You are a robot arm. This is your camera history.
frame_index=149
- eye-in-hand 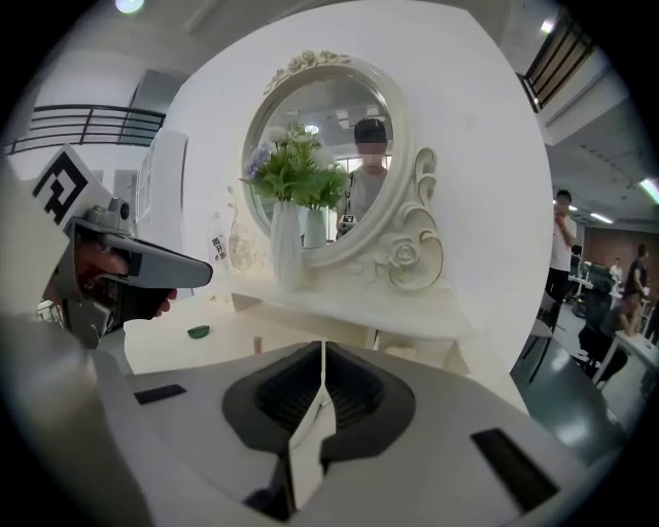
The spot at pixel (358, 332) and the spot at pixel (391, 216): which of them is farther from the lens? spot at pixel (358, 332)
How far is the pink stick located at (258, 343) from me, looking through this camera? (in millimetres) 304
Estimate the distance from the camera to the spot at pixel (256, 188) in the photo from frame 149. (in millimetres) 317
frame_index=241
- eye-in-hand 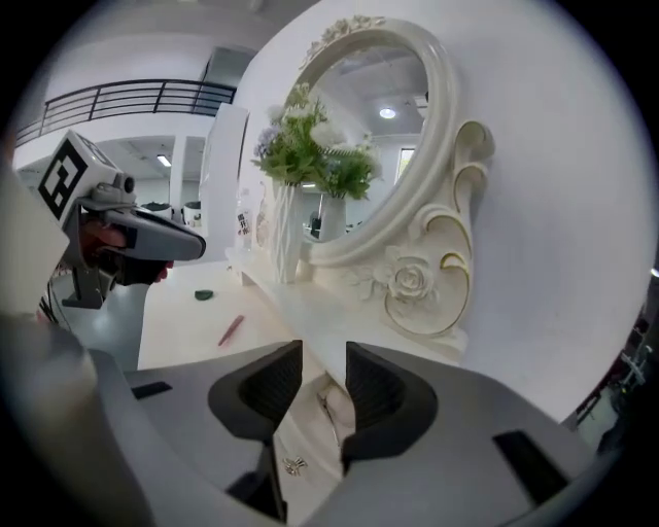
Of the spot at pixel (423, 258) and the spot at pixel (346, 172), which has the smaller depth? spot at pixel (423, 258)
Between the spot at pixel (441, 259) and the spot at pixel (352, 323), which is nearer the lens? spot at pixel (441, 259)
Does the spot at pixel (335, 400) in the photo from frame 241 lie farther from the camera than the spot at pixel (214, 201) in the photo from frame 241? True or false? False.
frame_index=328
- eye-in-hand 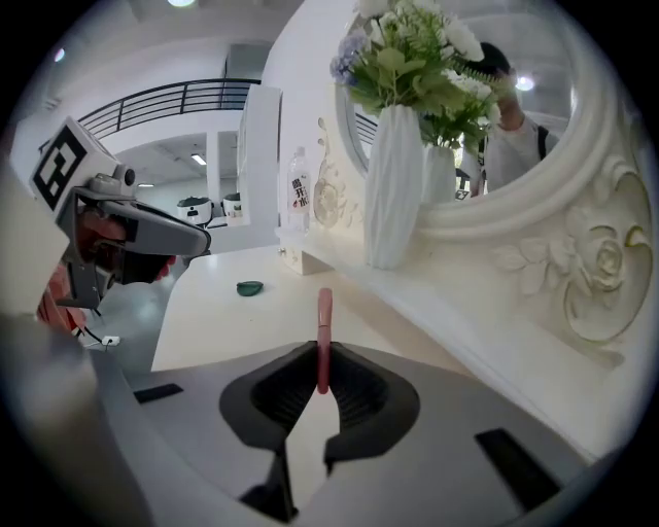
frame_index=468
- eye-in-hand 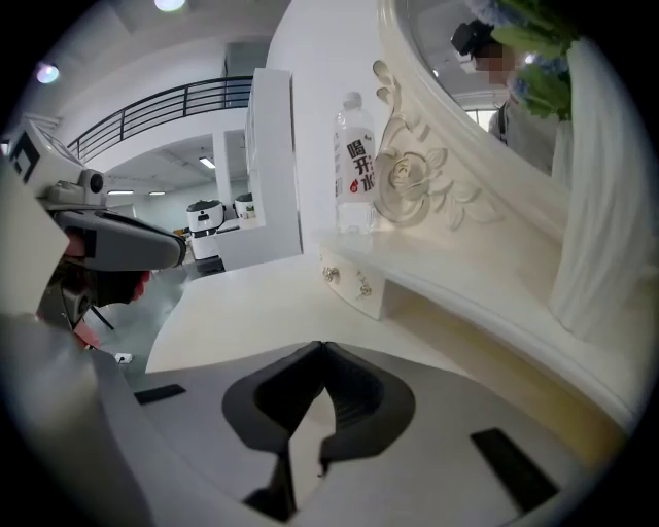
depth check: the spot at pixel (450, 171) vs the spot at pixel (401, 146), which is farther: spot at pixel (401, 146)
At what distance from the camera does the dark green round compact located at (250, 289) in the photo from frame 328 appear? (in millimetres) 295
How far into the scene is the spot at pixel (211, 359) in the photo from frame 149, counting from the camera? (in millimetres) 238
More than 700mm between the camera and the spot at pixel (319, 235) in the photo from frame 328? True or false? False.
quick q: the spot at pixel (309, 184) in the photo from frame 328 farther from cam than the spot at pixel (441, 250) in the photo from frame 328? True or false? True.
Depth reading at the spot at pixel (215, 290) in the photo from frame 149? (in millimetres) 424
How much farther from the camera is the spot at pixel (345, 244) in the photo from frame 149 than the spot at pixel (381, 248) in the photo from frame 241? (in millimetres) 110
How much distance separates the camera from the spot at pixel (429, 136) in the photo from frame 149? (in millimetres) 240
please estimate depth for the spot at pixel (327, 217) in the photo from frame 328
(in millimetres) 420
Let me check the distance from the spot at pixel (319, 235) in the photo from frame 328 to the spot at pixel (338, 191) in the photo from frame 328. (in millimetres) 119
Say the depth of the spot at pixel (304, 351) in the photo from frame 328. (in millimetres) 93
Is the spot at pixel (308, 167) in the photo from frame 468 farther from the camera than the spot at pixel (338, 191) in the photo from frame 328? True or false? True.
